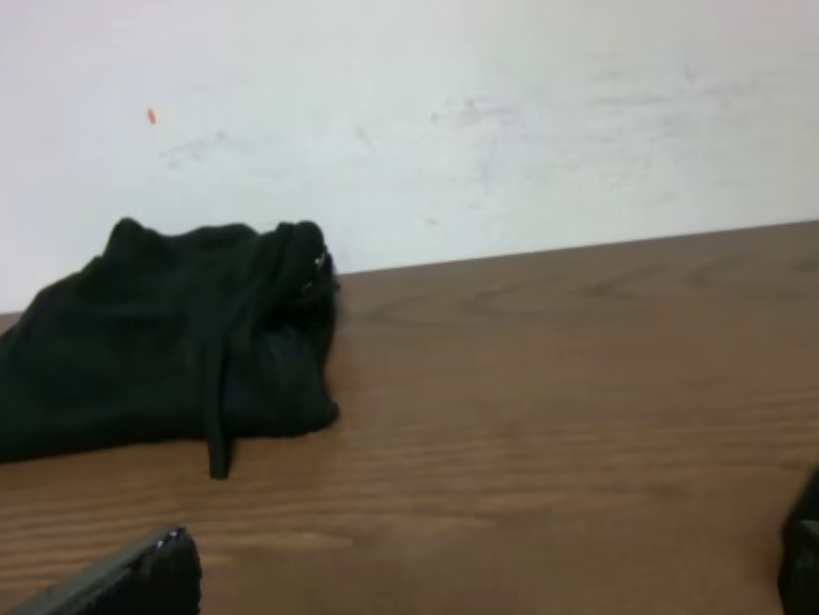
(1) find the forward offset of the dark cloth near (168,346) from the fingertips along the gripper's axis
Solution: Along where the gripper points, the separation between its tips and the dark cloth near (168,346) is 294 mm.
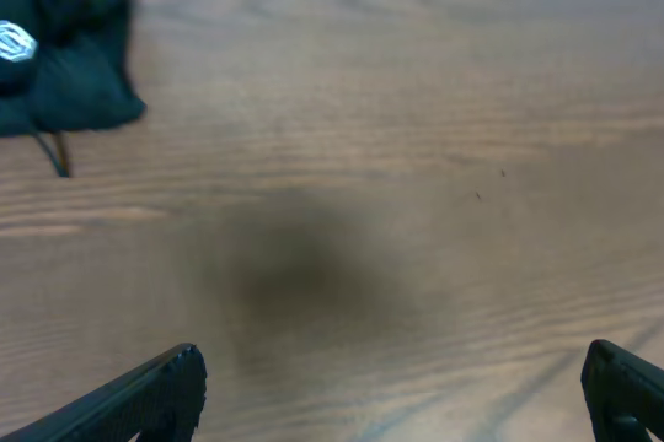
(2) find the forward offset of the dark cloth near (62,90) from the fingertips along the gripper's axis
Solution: Along where the gripper points, the separation between its tips and the dark cloth near (62,90) is 244 mm.
